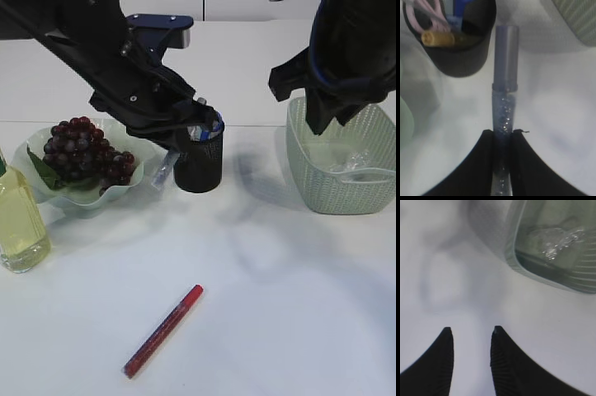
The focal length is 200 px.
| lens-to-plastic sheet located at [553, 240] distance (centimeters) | 31.2 |
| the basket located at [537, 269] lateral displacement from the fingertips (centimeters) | right 12.0 |
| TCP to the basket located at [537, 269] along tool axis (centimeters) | 23.0 |
